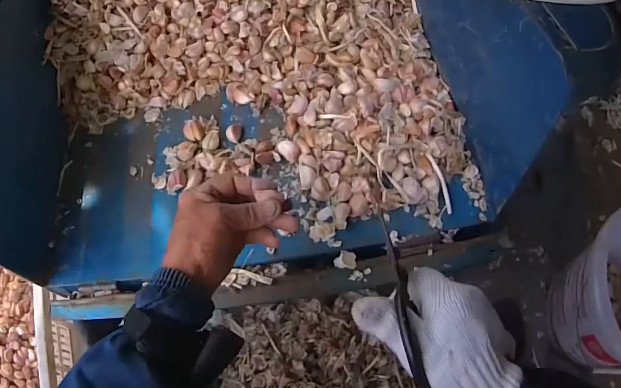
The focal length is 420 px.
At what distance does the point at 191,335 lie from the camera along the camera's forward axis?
0.332 meters

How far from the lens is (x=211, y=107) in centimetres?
61.4

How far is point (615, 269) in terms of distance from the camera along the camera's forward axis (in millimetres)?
740

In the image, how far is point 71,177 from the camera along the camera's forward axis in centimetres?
58.7

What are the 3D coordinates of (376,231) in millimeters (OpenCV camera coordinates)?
(80, 45, 501)

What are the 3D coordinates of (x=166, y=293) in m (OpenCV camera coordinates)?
(-0.112, 0.080, 0.312)

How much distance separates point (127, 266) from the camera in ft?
1.645

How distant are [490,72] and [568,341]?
54.5 centimetres

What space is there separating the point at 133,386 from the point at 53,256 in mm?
354

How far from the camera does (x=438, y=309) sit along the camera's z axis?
28.2cm

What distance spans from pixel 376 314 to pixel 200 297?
153 mm

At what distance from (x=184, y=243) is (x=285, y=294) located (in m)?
0.190

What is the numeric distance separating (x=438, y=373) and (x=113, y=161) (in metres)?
0.539

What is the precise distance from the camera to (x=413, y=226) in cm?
49.1

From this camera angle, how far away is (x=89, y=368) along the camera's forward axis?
28.3cm

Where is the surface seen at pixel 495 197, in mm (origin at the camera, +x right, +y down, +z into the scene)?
(229, 5, 482)

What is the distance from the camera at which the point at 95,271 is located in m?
0.507
